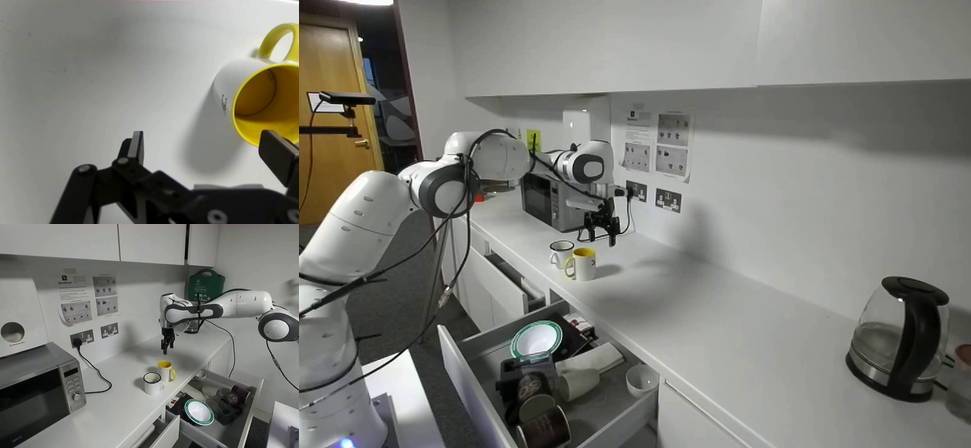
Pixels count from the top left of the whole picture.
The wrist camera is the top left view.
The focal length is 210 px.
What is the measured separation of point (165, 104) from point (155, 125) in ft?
0.12

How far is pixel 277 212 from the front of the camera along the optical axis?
0.07 meters

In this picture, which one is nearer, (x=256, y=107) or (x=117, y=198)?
(x=117, y=198)

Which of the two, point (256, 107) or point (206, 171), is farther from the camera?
point (206, 171)

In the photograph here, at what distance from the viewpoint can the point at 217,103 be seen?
273 millimetres

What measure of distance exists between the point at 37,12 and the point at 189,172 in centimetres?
30.0

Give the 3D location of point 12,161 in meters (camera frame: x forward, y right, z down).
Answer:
(0.349, -0.218, 0.078)

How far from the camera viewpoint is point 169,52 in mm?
272

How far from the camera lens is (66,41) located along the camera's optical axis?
0.28 meters

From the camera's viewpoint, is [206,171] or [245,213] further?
[206,171]

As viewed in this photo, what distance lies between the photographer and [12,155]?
1.136ft

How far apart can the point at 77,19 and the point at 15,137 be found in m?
0.20

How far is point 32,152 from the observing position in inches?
13.39

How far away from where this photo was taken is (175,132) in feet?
1.00

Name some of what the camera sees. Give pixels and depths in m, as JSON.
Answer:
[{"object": "yellow mug", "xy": [274, 93], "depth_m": 0.267}]

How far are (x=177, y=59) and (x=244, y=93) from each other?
9.8cm

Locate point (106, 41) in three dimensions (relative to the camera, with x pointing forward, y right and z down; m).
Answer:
(0.276, -0.055, -0.090)

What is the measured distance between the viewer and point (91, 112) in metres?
0.31
